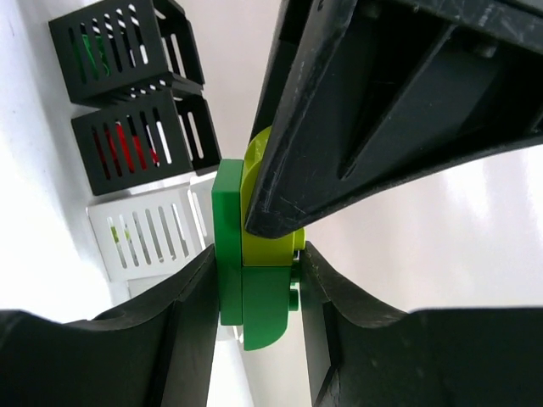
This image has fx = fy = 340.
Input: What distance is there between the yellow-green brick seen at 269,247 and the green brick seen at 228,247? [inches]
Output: 0.6 inches.
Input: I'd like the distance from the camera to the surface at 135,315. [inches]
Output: 2.9 inches.
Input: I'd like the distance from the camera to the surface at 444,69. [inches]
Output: 3.2 inches.
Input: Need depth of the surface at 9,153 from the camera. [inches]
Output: 9.7 inches.
